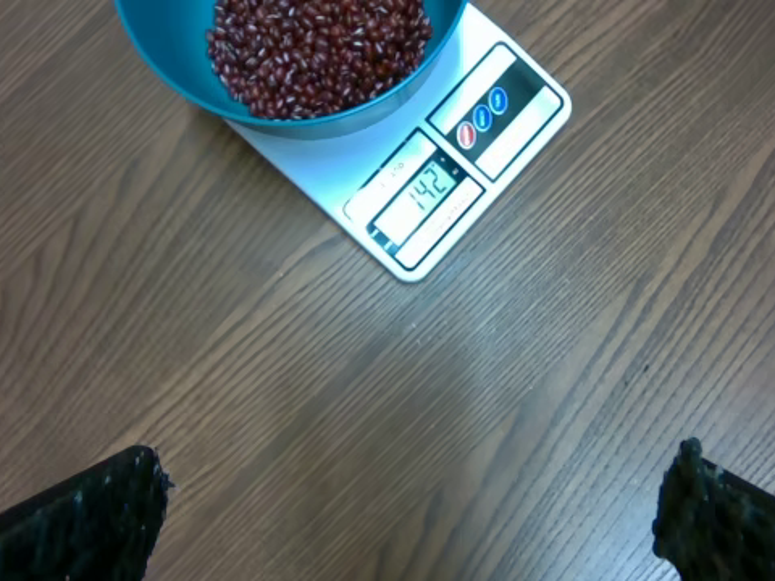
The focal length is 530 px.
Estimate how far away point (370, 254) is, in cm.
32.6
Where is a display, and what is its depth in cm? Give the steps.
Pixel: (435, 183)
Edges: (385, 235), (445, 169)
Apparent span = √((445 - 385)² + (235 - 169)²) = 89 px
Real span ≈ 5.3 cm
Depth = focal length × real span / apparent span = 530 × 5.3 / 89 = 31.6 cm
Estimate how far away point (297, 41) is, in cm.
28.0
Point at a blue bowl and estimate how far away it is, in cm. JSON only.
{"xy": [168, 25], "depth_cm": 26.4}
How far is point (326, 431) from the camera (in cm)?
31.8
